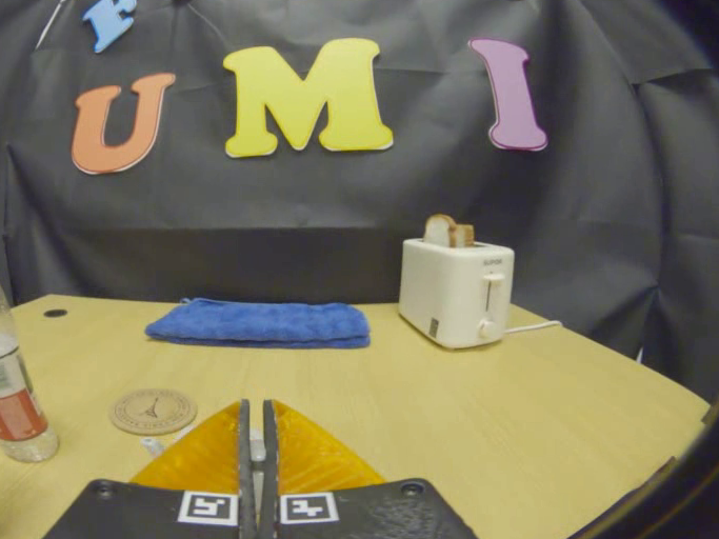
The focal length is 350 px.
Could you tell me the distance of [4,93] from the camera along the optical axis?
17.37 inches

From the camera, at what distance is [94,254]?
65.1 centimetres

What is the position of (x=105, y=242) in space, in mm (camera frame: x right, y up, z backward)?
(-608, 70, -647)

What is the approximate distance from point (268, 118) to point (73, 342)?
0.649 metres

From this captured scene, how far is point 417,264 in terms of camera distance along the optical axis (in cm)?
59.8

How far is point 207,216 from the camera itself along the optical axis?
0.667m

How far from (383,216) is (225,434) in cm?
61.5

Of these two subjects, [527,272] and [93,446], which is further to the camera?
[527,272]

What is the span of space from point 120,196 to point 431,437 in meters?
0.826

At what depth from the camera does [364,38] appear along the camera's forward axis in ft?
2.057

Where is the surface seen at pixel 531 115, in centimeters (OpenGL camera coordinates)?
(41.0, 36.1, -60.6)

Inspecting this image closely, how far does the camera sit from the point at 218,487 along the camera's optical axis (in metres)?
0.072

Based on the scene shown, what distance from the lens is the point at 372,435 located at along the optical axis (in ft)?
0.948

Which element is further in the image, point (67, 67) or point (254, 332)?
point (67, 67)

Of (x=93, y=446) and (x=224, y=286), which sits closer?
(x=93, y=446)

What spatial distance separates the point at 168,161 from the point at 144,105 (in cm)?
21.7

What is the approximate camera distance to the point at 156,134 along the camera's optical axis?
2.119ft

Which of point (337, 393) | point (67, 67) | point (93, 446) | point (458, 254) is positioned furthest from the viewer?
point (67, 67)

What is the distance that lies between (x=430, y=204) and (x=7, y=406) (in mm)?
733

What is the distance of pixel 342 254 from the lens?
0.701m

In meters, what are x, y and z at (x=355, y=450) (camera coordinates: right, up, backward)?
(0.008, -0.181, -0.264)

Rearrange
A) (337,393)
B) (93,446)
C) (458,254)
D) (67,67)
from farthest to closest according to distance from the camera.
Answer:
(67,67), (458,254), (337,393), (93,446)

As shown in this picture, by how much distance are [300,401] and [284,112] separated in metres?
0.646
